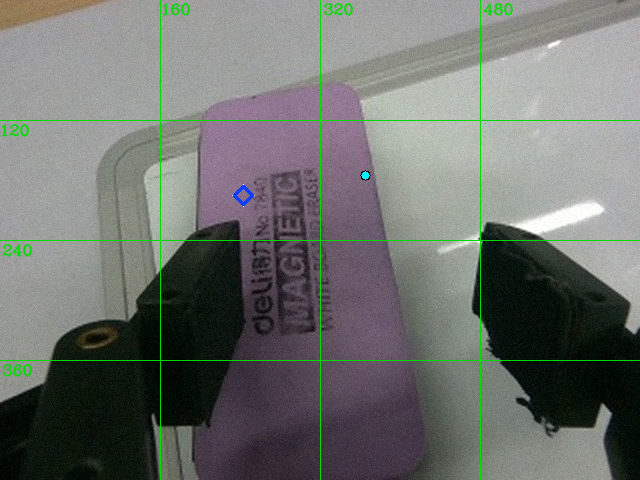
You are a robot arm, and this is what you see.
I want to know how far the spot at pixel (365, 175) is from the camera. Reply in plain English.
About 12.1 cm.

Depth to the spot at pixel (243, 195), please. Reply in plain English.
The spot at pixel (243, 195) sits about 11.6 cm away.

